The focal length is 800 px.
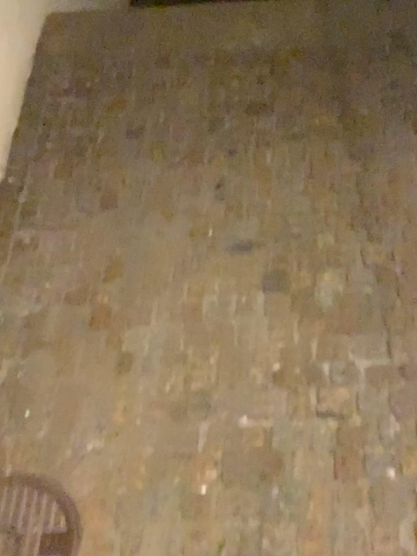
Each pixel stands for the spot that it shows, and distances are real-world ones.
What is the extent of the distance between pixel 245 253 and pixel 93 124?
711 mm

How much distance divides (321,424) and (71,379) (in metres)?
0.54

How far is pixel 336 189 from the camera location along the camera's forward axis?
6.61 feet

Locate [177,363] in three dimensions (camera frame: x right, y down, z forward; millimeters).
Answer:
(-65, 182, 1691)

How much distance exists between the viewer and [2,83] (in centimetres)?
226

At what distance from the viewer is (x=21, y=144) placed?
2280mm

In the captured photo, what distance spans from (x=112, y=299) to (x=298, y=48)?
45.2 inches

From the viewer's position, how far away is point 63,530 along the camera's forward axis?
1.46 meters

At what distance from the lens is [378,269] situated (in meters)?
1.81

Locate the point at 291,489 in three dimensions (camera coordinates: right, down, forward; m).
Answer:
(0.15, 0.39, 1.46)

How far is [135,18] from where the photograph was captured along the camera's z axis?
274 cm

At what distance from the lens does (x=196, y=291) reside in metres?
1.82

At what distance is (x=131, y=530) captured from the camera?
1441 mm

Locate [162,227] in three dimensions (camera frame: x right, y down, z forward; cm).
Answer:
(-11, -13, 198)

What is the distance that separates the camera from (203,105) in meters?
2.33
